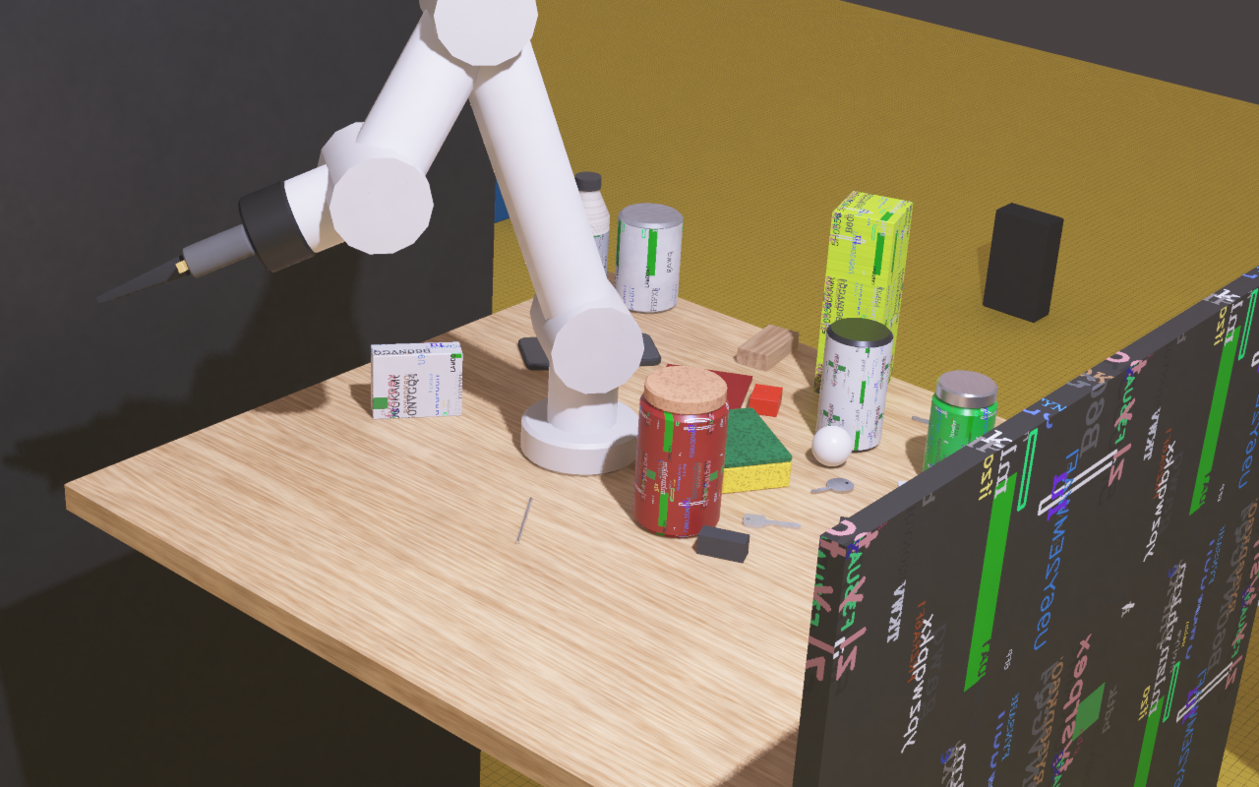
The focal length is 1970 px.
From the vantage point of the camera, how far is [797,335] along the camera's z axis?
2.180 metres

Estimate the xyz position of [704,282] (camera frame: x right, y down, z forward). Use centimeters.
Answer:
(17.8, -26.2, 467.5)

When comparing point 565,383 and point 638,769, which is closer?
point 638,769

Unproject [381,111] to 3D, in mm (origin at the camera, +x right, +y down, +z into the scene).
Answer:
(-215, -244, 1708)

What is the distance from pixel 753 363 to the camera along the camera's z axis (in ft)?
7.004

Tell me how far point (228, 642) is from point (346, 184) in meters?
0.855

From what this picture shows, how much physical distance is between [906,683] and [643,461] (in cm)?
48.0

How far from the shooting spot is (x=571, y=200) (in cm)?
179.7

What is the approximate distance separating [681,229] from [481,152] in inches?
12.83

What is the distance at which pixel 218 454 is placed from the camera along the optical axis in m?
1.893

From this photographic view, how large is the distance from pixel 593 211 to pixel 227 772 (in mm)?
839

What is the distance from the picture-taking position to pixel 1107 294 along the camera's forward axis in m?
4.745

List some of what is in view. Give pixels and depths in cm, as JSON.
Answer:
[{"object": "box", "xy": [865, 265], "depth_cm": 201.0}, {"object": "block", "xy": [766, 399], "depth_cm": 202.6}]

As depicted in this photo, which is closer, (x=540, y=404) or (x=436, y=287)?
(x=540, y=404)

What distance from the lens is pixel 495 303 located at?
4.497 m

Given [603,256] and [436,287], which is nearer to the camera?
[603,256]

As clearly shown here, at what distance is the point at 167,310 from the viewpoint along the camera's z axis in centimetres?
211.2

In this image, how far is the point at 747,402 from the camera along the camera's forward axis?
205.9cm
